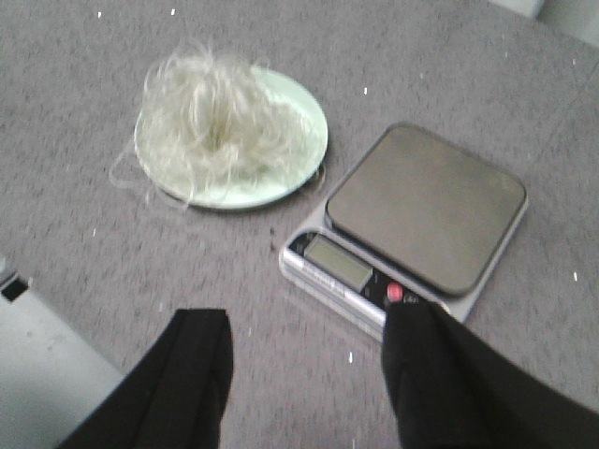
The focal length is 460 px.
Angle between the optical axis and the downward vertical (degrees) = 31
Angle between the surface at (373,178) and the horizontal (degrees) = 1
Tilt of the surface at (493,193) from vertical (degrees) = 89
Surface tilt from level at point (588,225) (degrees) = 0
